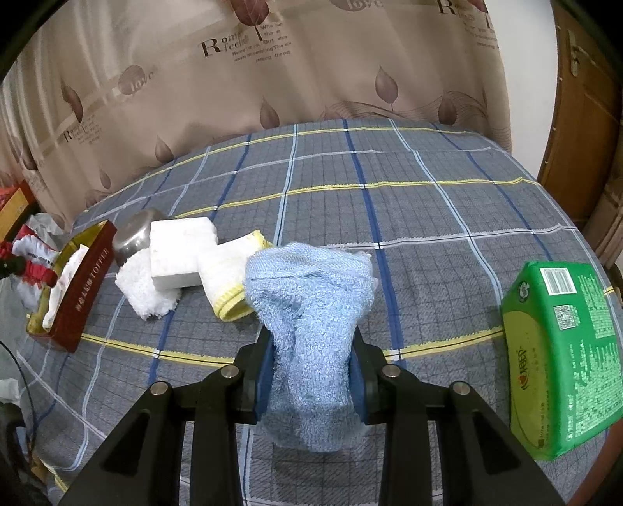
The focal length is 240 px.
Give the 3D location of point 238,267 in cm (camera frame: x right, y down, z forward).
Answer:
(-5.9, 0.3, 19.1)

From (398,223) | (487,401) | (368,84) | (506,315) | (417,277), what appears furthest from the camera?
(368,84)

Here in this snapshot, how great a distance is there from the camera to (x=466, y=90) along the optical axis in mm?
358

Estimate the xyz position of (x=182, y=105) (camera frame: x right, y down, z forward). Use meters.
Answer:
(-0.295, -0.366, 0.401)

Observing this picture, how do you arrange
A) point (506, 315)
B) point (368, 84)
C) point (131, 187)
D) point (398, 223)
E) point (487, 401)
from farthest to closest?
point (131, 187), point (368, 84), point (398, 223), point (506, 315), point (487, 401)

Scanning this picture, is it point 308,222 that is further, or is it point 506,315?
point 308,222

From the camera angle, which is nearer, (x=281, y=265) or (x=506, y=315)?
(x=281, y=265)

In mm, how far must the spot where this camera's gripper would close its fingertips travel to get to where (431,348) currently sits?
93

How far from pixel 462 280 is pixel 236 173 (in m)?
0.380

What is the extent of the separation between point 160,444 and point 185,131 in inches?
23.95

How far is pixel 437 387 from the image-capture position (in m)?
0.069

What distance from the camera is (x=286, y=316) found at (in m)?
0.107

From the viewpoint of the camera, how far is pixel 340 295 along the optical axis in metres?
0.108

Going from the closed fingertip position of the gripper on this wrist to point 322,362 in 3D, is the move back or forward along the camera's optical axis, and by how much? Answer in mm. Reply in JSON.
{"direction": "back", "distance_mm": 37}

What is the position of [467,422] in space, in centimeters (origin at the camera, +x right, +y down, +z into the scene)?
(4.6, 4.7, 4.8)

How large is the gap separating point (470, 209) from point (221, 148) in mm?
497

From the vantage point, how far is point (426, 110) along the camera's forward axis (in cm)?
42.3

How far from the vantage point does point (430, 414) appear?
0.204 ft

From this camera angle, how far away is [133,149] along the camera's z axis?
45.9 centimetres

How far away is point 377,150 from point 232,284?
33.4 centimetres

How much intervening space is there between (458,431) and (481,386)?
0.382 ft

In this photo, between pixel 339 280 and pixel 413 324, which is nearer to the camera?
pixel 339 280

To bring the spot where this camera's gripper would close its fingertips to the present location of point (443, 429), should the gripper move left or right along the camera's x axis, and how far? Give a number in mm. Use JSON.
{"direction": "right", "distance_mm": 43}

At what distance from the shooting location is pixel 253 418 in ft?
0.211

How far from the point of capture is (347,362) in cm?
9.5

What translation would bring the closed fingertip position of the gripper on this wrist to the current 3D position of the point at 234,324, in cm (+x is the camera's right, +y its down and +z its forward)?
(-6.6, 1.5, 6.5)

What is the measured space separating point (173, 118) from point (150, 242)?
426 mm
